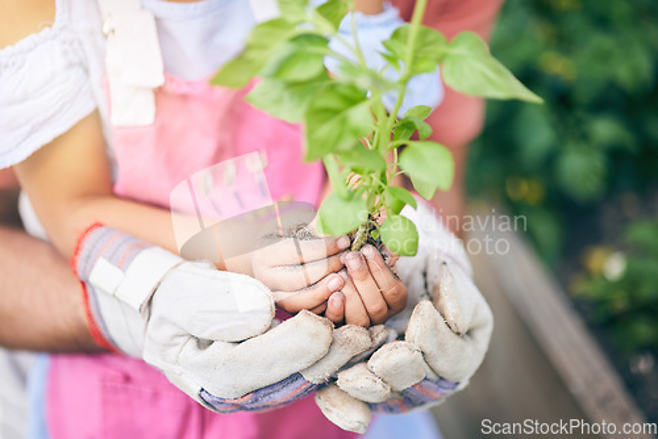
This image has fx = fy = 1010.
required jaw opening for the gardening glove @ (205,326): 10.6 cm
true length of the green leaf @ (480,71): 7.7 cm
estimated depth of the gray gardening glove @ (427,337): 87.3 cm
